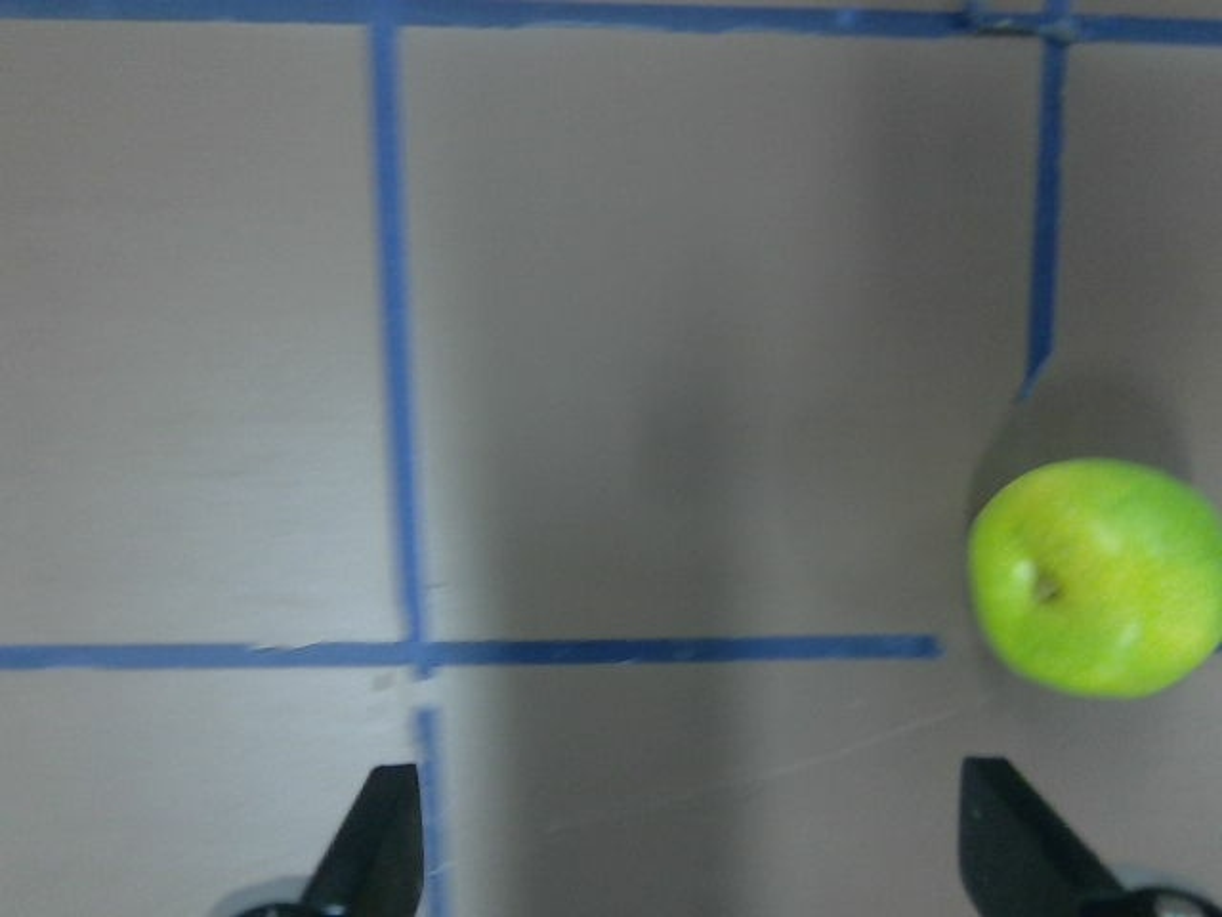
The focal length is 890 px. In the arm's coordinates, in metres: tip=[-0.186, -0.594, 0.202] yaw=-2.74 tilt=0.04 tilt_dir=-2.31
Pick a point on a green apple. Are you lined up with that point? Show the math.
Green apple: at (1093, 553)
Where the gripper would land: (632, 547)
Offset right in the picture ≈ 0.172 m
Offset up in the picture ≈ 0.002 m
Picture right, in the arm's axes = (cos(yaw), sin(yaw)) = (cos(-2.74), sin(-2.74)) = (-0.920, -0.391)
Picture up, in the arm's axes = (-sin(yaw), cos(yaw)) = (0.391, -0.920)
Move = offset right × picture right + offset up × picture up = 0.172 × (-0.920, -0.391) + 0.002 × (0.391, -0.920) = (-0.157, -0.069) m
Target = tip + move = (-0.186, -0.594) + (-0.157, -0.069) = (-0.343, -0.663) m
Distance to move = √((-0.157)² + (-0.069)²) = 0.171 m
Lined up (within 0.02 m)? 0.171 ≥ 0.02, so no
